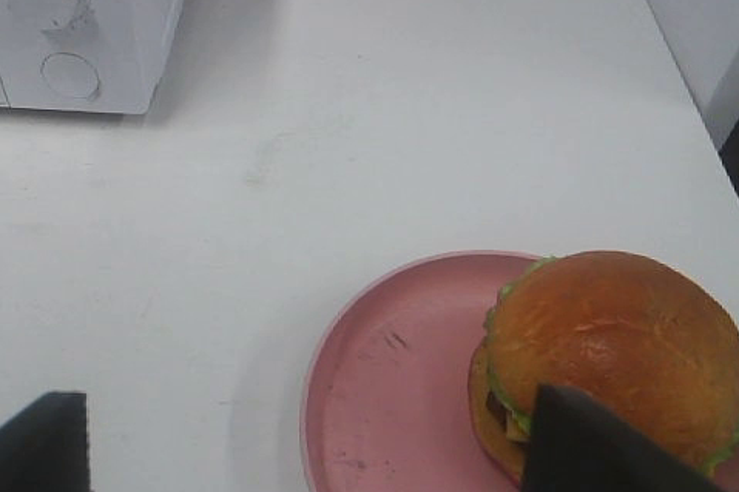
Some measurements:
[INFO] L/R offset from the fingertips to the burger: right 4.6 inches
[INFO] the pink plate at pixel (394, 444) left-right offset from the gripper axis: right 1.8 inches
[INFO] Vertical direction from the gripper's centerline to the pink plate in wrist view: down
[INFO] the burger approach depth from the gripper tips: 5.9 inches
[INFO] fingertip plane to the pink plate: 8.2 inches
